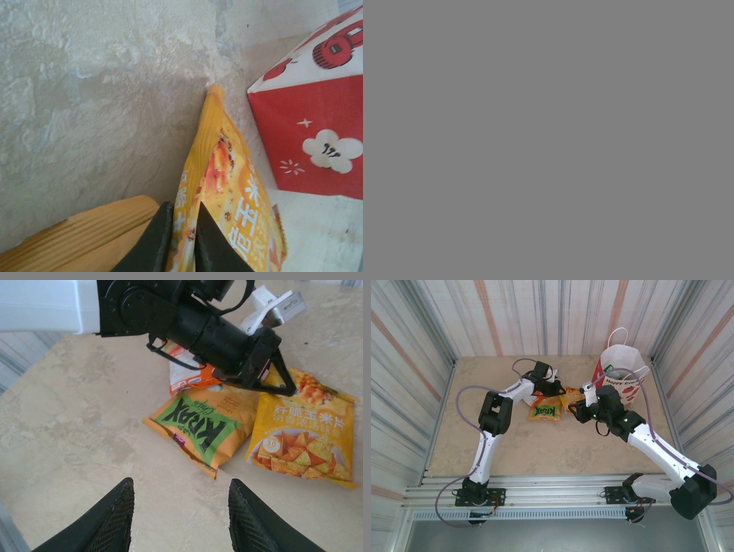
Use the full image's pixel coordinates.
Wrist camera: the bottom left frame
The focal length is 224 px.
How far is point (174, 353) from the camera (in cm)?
42.2
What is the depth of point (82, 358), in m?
0.55
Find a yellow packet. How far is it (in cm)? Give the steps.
Position in the image: (305, 433)
Opposite edges: (256, 414), (353, 436)
Apparent size = √((353 − 256)² + (436 − 414)²) = 99 px
Real size ≈ 12.6 cm
Depth = focal length × real size / apparent size = 224 × 12.6 / 99 = 28.5 cm
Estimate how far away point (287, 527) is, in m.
0.06
